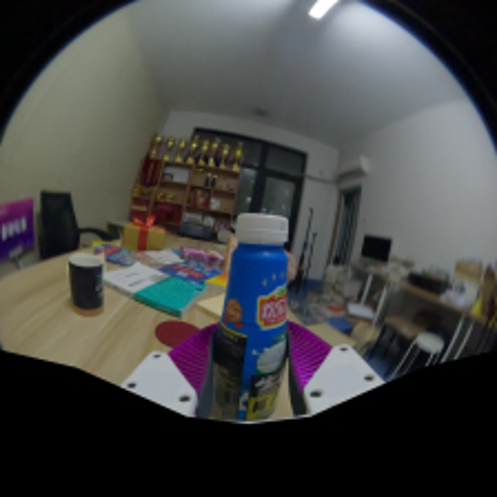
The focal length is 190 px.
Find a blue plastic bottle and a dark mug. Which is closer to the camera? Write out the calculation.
Blue plastic bottle: at (249, 345), depth ≈ 9.9 cm
Dark mug: at (85, 269), depth ≈ 23.9 cm
Depths: 9.9 < 23.9
Answer: blue plastic bottle
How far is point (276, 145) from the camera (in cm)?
346.1
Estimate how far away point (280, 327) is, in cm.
10.5
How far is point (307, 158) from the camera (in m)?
3.61
